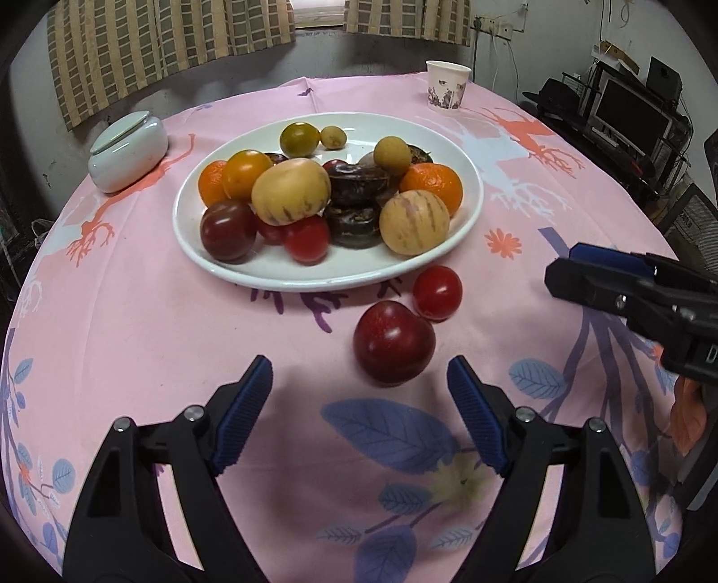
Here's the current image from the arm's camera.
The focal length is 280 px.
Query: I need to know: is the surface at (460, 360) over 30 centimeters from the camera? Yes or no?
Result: no
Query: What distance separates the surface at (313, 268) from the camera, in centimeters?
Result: About 17.2 centimeters.
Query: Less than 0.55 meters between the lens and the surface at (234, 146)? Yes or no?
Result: yes
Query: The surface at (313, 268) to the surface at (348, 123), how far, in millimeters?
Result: That's roughly 207 millimeters.
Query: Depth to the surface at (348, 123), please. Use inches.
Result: About 11.0 inches from the camera.
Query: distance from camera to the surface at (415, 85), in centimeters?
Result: Maybe 43.5 centimeters.
